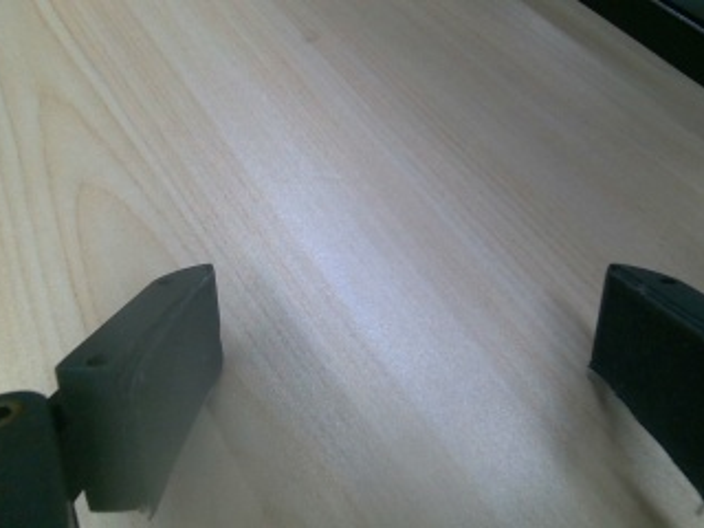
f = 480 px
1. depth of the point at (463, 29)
about 154 mm
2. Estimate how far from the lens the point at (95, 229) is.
about 122 mm
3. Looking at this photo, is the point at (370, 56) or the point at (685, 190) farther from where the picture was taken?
the point at (370, 56)
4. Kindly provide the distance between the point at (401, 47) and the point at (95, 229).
about 104 mm
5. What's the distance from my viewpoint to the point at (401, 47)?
about 151 mm
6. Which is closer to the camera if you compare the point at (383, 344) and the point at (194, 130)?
the point at (383, 344)
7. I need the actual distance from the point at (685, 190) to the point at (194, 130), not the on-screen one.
about 133 mm
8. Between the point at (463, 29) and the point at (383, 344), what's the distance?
about 110 mm
